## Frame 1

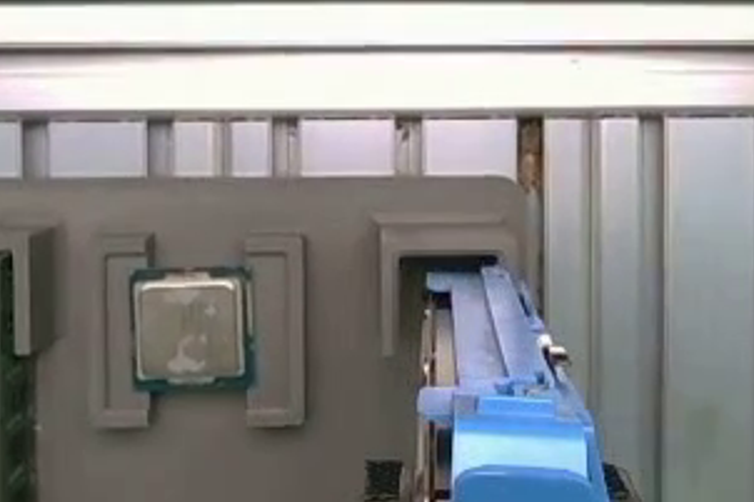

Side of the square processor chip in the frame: left.
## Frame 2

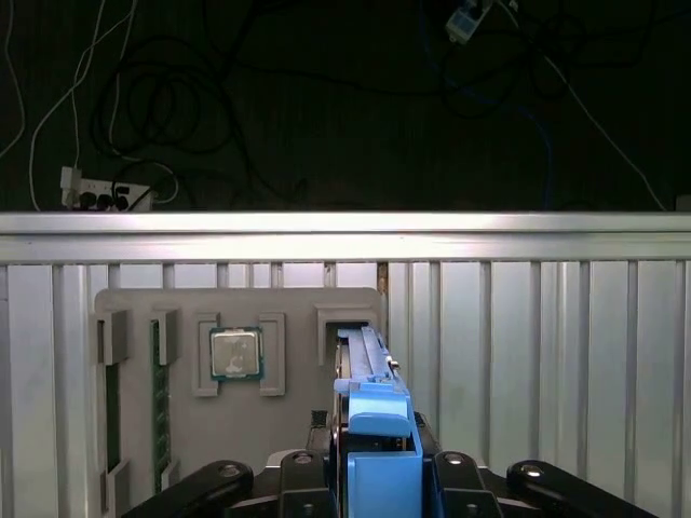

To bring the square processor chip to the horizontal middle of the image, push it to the right.
